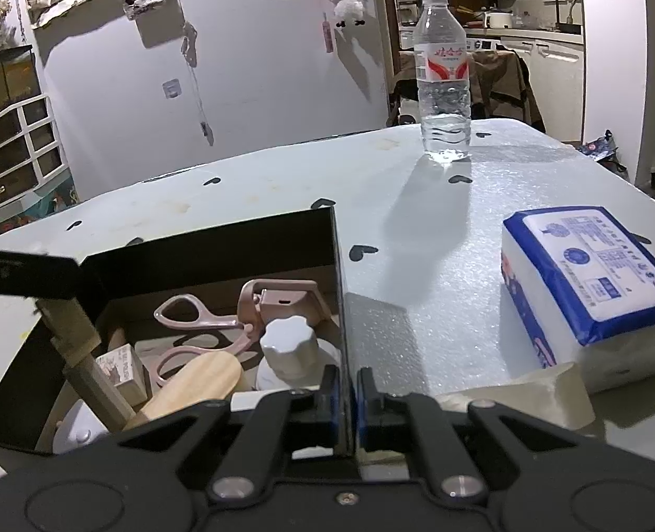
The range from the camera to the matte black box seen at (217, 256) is 26.0 centimeters.
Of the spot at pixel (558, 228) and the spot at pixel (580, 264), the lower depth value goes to the spot at pixel (580, 264).
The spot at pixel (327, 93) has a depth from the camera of 110.6 centimeters.
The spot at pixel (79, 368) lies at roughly 15.4 centimeters from the camera.
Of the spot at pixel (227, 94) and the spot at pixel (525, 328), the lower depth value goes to the spot at pixel (525, 328).
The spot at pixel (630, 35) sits 97.5 centimeters from the camera.
